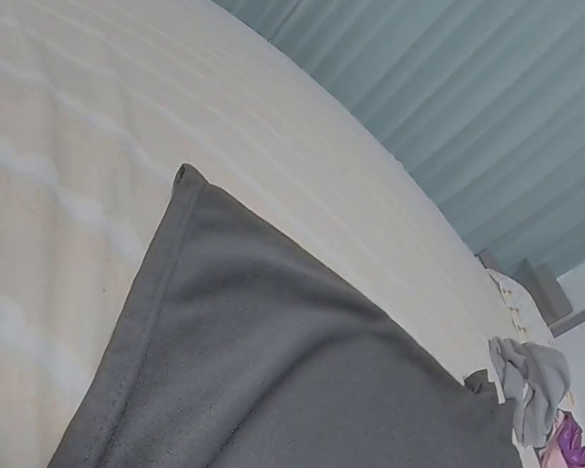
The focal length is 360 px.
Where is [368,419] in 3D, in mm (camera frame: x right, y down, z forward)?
(55, 114, 224)

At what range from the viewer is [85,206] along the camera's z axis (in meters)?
0.16

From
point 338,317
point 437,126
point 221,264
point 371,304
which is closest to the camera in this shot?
point 221,264

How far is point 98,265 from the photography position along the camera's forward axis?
147mm

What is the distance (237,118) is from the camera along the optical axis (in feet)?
1.33

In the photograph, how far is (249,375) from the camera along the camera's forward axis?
0.548 ft

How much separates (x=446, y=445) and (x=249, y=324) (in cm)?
24.2

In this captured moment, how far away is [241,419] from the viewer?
14.7 centimetres

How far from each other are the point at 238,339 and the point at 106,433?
8.7 cm

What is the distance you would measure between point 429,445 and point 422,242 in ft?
1.60

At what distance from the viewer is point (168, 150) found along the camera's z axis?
257 mm

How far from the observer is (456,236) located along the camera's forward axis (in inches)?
53.15

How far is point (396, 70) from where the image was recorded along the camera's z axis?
1.52 meters

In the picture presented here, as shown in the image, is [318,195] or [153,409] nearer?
[153,409]

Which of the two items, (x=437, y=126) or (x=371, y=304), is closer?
(x=371, y=304)

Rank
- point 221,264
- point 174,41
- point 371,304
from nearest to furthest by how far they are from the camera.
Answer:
point 221,264, point 371,304, point 174,41

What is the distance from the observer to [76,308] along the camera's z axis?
0.12m

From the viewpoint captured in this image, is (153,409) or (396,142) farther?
(396,142)

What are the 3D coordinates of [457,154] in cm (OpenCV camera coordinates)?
(71.2, -35.6, 165.3)

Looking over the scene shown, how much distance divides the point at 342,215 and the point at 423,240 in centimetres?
36.0

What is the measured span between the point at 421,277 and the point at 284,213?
310 mm

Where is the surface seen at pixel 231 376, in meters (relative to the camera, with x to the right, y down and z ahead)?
(-0.025, 0.064, 0.159)

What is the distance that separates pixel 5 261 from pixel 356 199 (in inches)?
18.40
